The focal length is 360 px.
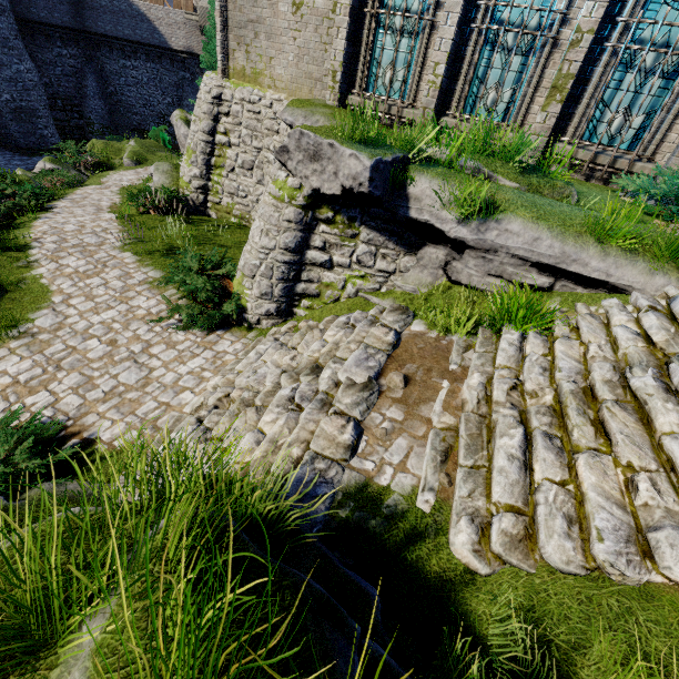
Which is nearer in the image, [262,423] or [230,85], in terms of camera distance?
[262,423]

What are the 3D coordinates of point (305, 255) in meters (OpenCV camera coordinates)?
(-0.75, -1.86, 7.93)

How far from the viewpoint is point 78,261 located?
974 cm

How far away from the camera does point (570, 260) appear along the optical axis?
5.61m

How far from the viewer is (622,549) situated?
104 inches

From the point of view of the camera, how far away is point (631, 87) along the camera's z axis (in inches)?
313

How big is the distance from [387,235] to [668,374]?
5.11 meters

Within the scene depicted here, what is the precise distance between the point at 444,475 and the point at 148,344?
6.70 m

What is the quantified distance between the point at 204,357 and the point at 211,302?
1.64 metres

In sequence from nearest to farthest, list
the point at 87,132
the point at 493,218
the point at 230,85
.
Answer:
the point at 493,218 → the point at 230,85 → the point at 87,132

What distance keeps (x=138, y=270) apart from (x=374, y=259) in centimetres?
663

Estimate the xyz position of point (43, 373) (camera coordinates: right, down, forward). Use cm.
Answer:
(-561, 65, 681)

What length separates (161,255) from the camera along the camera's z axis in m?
10.6

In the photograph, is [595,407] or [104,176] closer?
[595,407]

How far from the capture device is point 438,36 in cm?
886

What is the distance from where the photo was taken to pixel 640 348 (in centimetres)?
440

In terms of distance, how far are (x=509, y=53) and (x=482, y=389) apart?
894 centimetres

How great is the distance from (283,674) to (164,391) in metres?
5.95

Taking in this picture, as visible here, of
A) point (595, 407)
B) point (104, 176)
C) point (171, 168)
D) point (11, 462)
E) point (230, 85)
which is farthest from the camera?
point (104, 176)

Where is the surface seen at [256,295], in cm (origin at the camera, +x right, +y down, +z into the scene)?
(-189, -100, 817)

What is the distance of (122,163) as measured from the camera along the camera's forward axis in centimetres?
2181

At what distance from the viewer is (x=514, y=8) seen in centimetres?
834

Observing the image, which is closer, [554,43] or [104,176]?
[554,43]
